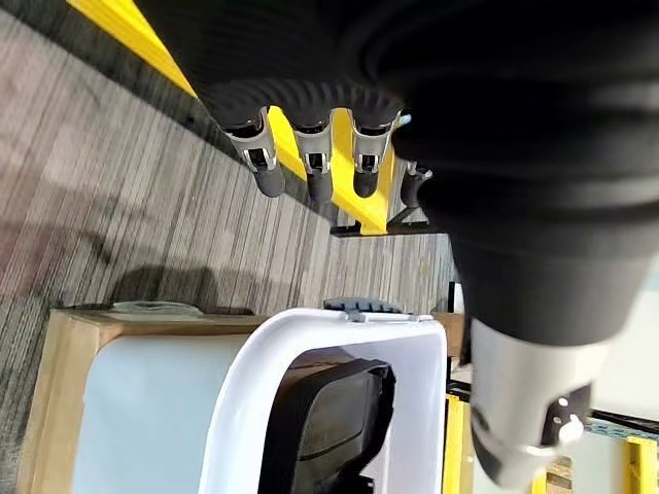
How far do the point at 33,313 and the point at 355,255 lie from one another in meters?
0.873

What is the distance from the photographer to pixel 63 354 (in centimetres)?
40.4

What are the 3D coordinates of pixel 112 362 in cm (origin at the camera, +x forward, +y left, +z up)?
(33.0, 22.8, -10.0)

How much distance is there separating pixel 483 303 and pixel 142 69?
0.733 meters

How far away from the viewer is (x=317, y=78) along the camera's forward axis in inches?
2.88

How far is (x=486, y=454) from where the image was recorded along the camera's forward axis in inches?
3.37

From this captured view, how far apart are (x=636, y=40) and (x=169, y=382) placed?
32.2 centimetres

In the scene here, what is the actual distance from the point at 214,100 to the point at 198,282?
62.7 centimetres

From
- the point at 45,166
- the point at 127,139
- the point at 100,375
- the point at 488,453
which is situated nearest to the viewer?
the point at 488,453

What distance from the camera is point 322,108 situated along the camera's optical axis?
0.299ft

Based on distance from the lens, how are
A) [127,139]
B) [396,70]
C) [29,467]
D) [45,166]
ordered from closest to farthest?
1. [396,70]
2. [29,467]
3. [45,166]
4. [127,139]

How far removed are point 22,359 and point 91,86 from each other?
42.3 cm

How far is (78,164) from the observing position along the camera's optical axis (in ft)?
1.640

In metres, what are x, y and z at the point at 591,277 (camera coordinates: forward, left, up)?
(0.052, -0.041, -0.002)

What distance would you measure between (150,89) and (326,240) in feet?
1.913

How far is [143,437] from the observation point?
28.0 cm

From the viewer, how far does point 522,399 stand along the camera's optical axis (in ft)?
0.230

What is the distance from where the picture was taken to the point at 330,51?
63mm

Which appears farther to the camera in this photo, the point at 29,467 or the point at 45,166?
the point at 45,166

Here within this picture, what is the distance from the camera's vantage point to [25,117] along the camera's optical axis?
44.8 centimetres

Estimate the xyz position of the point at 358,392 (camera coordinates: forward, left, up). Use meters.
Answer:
(0.391, -0.027, -0.155)

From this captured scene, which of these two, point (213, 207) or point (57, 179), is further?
point (213, 207)

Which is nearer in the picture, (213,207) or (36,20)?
(36,20)
